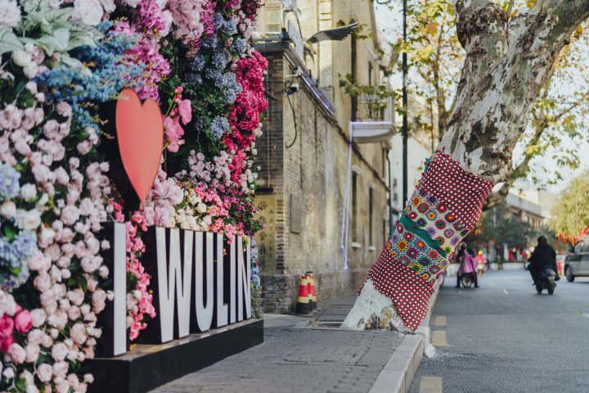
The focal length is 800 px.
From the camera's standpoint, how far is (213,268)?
731 centimetres

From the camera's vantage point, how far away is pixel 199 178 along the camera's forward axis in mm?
7898

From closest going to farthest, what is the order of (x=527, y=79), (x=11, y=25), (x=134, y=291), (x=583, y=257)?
(x=11, y=25) → (x=134, y=291) → (x=527, y=79) → (x=583, y=257)

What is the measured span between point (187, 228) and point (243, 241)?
170 centimetres

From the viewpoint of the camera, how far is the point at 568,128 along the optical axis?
25438 millimetres

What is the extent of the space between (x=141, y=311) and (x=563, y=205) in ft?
207

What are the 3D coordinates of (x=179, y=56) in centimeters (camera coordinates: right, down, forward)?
(-111, -134, 771)

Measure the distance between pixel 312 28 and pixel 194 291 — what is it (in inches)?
507

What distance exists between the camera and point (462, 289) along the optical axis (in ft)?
87.1

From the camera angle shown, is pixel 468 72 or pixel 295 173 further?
pixel 295 173

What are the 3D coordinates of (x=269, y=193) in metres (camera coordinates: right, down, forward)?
(-0.44, -0.05, 14.19)

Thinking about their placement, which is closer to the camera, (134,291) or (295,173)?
(134,291)

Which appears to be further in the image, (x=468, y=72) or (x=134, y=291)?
(x=468, y=72)

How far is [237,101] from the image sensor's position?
8719 millimetres

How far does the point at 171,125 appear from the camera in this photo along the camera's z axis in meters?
6.29

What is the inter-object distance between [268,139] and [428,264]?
5089mm

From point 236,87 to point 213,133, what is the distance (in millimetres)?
669

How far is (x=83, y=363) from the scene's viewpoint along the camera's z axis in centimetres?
502

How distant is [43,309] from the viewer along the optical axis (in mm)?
4438

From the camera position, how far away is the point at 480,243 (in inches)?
2958

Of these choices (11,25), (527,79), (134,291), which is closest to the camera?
(11,25)

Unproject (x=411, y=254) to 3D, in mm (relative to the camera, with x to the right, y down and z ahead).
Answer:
(1462, 718, 9969)

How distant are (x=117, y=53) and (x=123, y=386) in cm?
214
